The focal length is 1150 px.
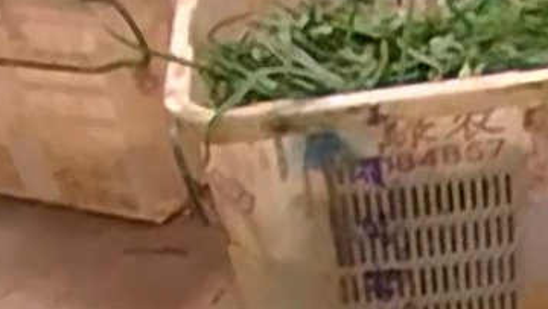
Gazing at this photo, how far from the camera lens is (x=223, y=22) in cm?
132.8

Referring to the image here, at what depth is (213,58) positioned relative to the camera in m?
1.270

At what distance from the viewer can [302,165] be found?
1043 millimetres

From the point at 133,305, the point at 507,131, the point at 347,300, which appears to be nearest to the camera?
the point at 507,131

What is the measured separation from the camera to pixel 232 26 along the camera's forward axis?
1.320 m

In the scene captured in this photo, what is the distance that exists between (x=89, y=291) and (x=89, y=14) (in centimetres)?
34.9

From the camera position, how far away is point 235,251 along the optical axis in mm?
1125

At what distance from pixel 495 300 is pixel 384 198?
16.9 cm

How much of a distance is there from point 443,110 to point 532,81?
8.2 centimetres

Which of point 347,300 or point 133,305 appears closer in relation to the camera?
point 347,300

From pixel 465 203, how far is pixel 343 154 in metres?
0.132

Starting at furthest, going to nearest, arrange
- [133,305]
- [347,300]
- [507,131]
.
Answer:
[133,305], [347,300], [507,131]

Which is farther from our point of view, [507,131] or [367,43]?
[367,43]

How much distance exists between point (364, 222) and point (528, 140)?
0.173m

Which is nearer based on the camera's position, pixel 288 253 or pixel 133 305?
pixel 288 253

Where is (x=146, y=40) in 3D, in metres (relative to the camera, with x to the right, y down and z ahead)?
(-0.154, -0.139, 1.415)

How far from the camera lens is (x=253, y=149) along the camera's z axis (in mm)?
1027

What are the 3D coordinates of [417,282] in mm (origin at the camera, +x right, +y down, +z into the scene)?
(141, 125, 1116)

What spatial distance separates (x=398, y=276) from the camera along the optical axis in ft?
3.657

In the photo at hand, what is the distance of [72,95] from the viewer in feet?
4.887

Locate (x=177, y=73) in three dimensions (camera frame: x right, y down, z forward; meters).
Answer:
(-0.091, -0.077, 1.102)

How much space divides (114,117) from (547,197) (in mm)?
642

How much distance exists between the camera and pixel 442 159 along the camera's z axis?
41.21 inches
